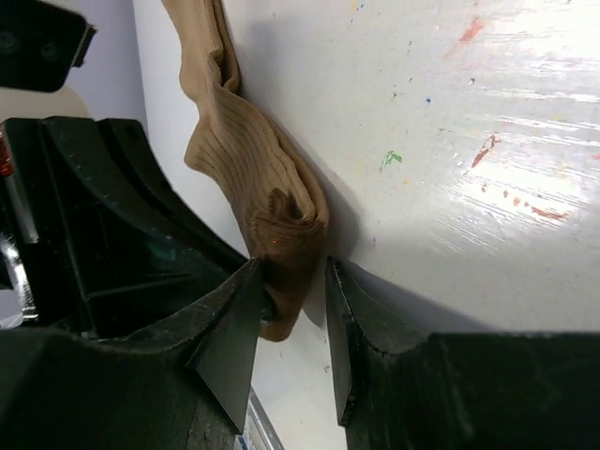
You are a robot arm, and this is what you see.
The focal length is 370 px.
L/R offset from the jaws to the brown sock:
3.1 cm left.
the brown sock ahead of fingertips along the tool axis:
7.0 cm.
